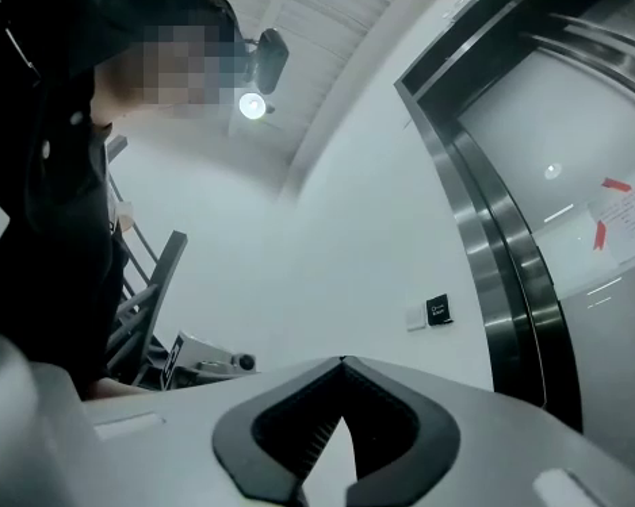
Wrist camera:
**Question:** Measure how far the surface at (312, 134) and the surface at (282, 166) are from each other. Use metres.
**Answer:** 1.202m.

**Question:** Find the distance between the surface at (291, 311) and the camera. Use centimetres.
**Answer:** 211.8cm.

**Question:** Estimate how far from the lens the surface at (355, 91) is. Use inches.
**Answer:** 120.1in.

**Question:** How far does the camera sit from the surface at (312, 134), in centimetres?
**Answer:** 403.4cm.

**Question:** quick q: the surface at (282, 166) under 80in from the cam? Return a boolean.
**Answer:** False

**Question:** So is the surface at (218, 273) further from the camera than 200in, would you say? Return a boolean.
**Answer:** False

